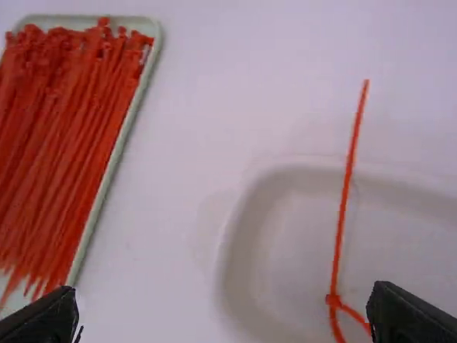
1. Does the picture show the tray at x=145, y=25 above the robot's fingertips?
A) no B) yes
B)
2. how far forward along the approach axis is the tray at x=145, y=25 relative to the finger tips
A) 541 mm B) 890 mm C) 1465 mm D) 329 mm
D)
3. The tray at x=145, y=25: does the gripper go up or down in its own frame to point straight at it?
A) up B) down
A)
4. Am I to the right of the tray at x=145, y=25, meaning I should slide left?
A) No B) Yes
B)
